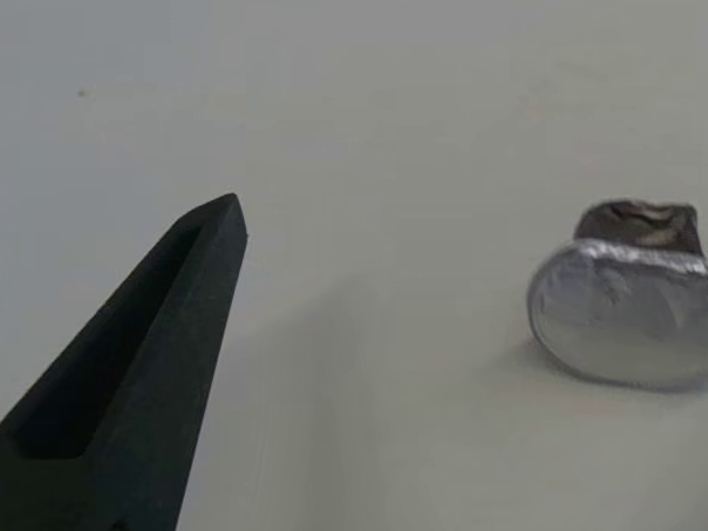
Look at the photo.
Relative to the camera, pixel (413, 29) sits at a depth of 18.4 cm.
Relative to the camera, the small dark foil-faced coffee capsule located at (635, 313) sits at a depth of 12.1 cm.
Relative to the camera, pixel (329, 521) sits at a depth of 14.3 cm.
